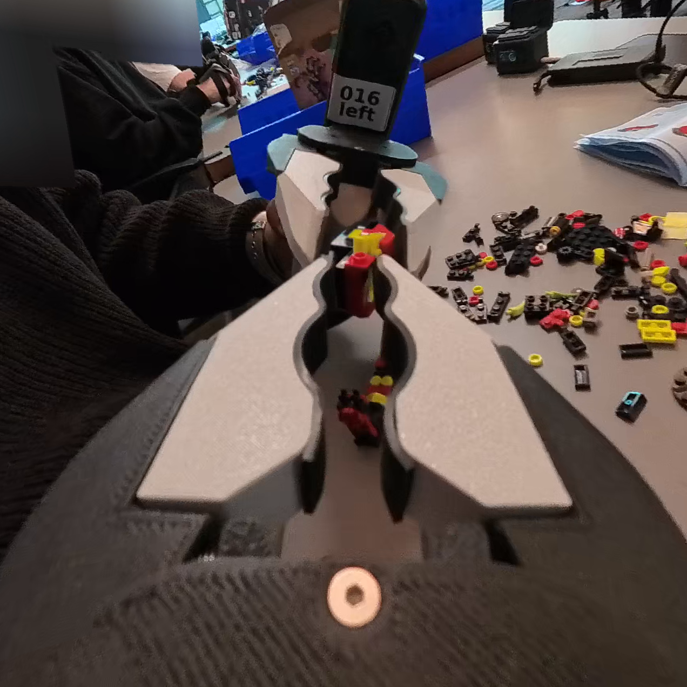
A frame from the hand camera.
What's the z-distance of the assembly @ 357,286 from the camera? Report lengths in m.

0.139 meters

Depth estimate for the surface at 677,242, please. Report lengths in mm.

297 millimeters

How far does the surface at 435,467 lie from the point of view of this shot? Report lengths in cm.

7.1 centimeters

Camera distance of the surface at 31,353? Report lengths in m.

0.253 meters

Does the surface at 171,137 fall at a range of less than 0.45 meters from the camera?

No

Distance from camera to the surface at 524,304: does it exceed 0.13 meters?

Yes

